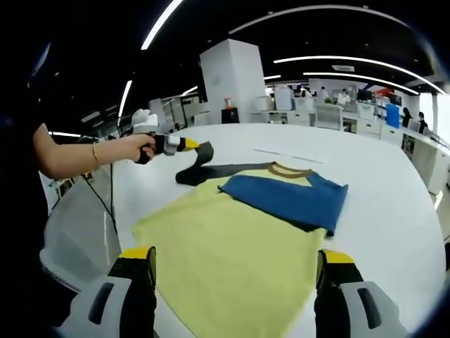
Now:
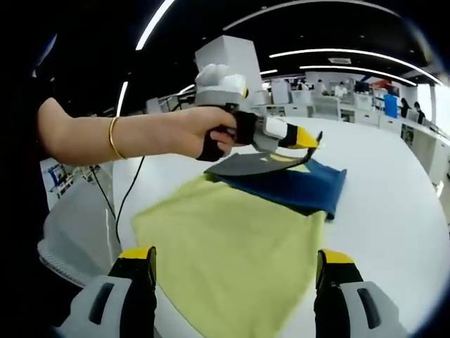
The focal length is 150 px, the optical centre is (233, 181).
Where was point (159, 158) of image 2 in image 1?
[162, 163]
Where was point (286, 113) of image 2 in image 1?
[288, 119]
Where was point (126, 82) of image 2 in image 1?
[130, 81]
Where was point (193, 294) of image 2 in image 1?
[195, 305]
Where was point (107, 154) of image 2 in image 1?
moved
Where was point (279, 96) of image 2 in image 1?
[282, 102]
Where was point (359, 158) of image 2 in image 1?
[360, 171]
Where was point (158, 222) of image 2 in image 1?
[159, 230]
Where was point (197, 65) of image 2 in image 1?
[201, 68]
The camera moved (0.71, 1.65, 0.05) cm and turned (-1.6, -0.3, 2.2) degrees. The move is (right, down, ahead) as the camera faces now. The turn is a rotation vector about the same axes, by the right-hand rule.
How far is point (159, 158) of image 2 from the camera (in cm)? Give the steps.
Same point in image 1: (162, 163)
Lens distortion: too large to triangulate
Depth ≈ 69.5 cm
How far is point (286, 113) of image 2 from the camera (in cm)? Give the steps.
Same point in image 1: (288, 119)
Lens distortion: too large to triangulate
Depth ≈ 219.2 cm
